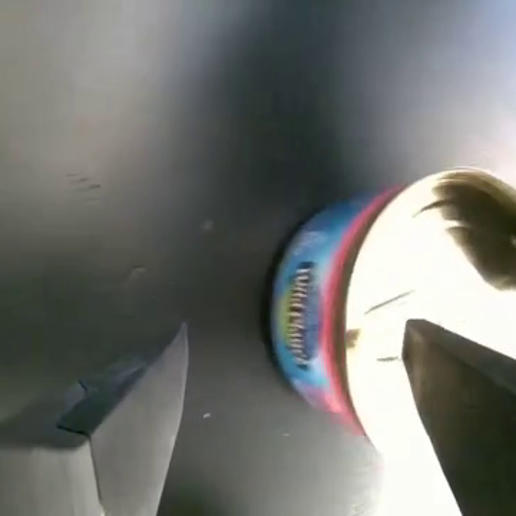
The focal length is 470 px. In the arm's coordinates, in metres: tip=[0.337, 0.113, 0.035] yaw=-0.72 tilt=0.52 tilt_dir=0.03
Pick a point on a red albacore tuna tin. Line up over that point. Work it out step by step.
Red albacore tuna tin: pixel (400, 257)
Where the gripper would land: (239, 318)
Offset right in the image ≈ 0.037 m
Offset up in the image ≈ 0.020 m
Image right, in the arm's axes = (cos(yaw), sin(yaw)) = (cos(-0.72), sin(-0.72)) = (0.752, -0.659)
Image up, in the arm's axes = (-sin(yaw), cos(yaw)) = (0.659, 0.752)
Move = offset right × image right + offset up × image up = 0.037 × (0.752, -0.659) + 0.020 × (0.659, 0.752) = (0.041, -0.009) m
Goal = tip + move = (0.337, 0.113) + (0.041, -0.009) = (0.378, 0.104) m
Length of the move = √(0.041² + (-0.009)²) = 0.042 m
Lined up already (within 0.02 m)? 0.042 ≥ 0.02, so no
